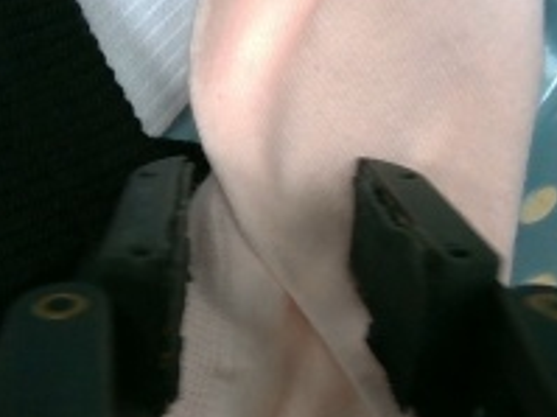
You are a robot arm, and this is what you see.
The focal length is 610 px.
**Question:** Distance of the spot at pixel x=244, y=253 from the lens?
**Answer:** 90 mm

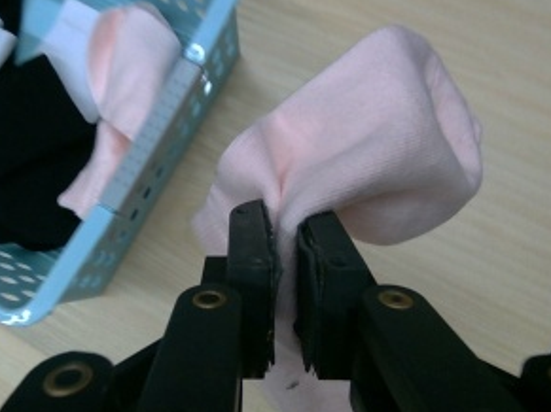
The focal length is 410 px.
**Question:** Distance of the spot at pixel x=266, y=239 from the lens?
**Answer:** 88 mm

